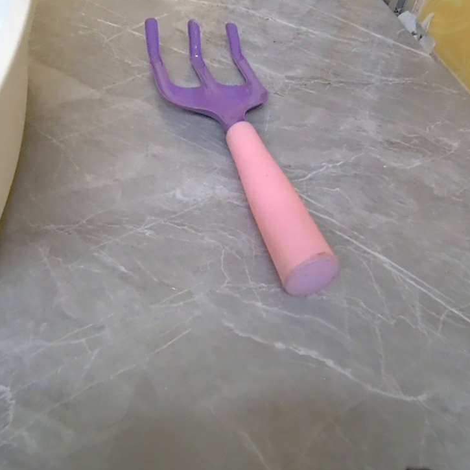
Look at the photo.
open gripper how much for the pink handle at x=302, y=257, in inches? About 0.9 inches.
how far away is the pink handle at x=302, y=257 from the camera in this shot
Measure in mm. Its depth is about 191 millimeters.
